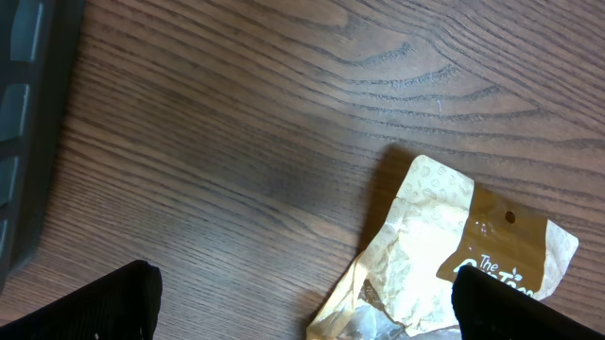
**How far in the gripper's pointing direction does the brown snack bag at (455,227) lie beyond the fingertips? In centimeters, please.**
7.0

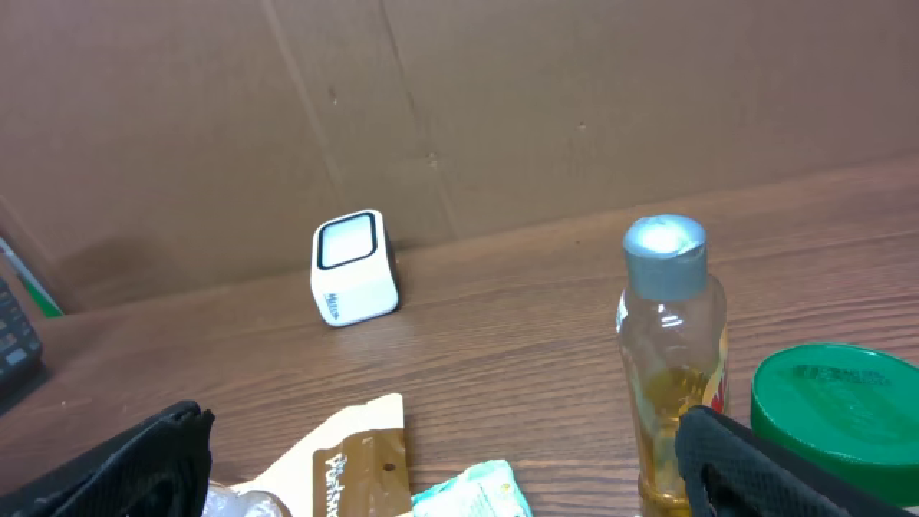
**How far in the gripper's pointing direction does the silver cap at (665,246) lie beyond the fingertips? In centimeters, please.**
9.2

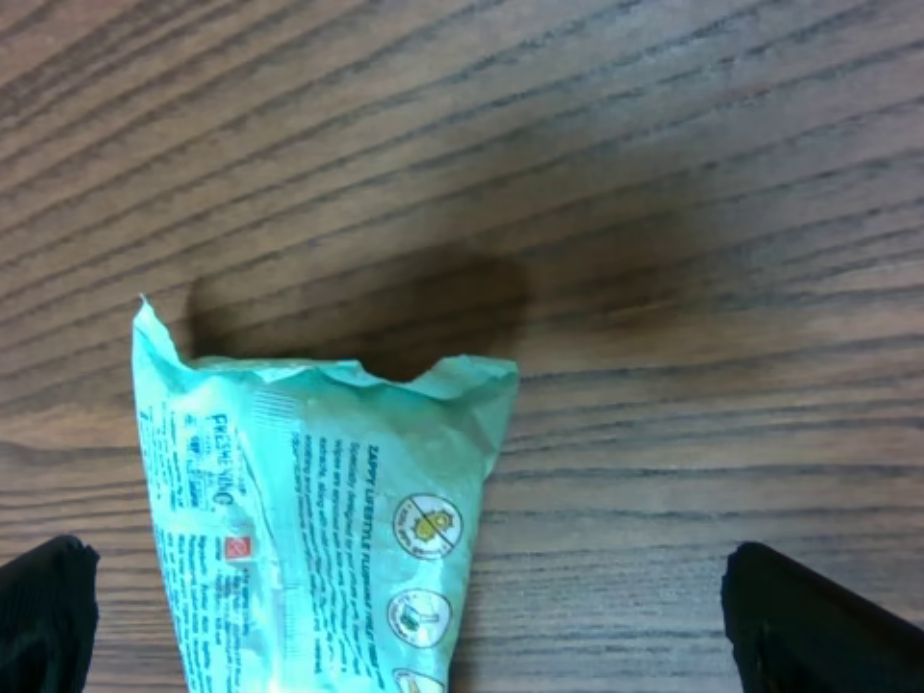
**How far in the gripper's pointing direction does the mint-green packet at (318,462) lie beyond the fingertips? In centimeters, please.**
2.5

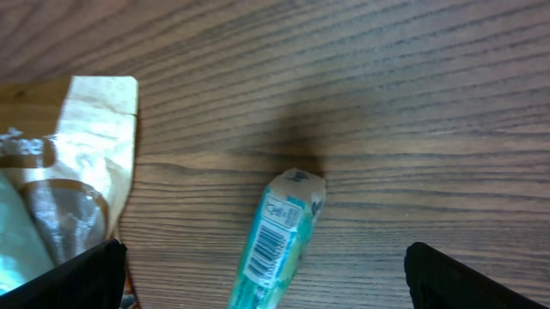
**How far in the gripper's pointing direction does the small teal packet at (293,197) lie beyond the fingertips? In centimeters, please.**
3.5

